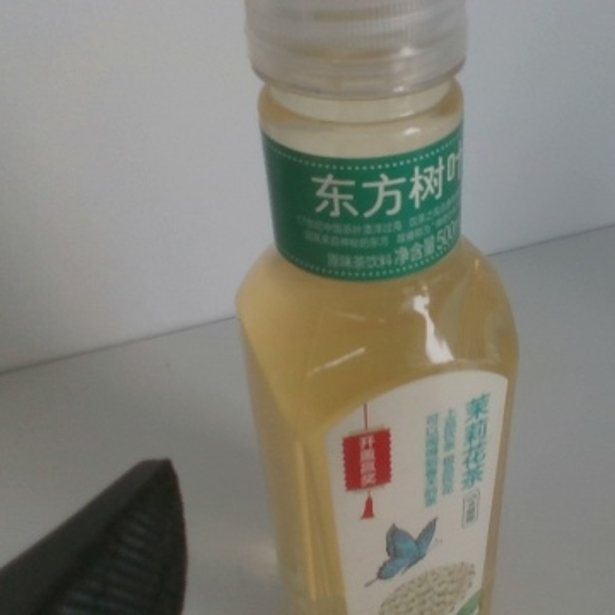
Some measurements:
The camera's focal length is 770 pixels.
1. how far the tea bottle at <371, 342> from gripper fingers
5.1 cm
